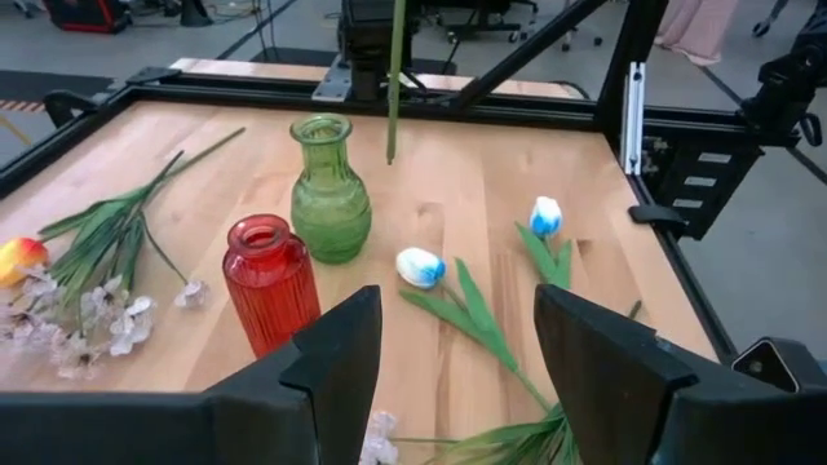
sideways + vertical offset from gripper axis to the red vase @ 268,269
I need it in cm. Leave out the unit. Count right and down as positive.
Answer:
[-9.8, 4.7]
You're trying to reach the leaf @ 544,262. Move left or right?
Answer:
right
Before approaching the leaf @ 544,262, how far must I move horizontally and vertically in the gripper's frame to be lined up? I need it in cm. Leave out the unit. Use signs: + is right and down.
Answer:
[11.2, 10.5]
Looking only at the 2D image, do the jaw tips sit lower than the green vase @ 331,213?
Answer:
yes
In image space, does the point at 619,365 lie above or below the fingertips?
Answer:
below
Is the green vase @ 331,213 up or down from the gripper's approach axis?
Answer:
down
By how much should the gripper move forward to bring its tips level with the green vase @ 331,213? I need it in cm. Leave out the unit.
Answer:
25.4
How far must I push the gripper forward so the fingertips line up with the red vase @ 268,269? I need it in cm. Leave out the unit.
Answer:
12.8
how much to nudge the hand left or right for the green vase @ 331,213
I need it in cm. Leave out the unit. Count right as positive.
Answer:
-8.5
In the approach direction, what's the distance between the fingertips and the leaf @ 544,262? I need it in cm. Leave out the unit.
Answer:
27.3
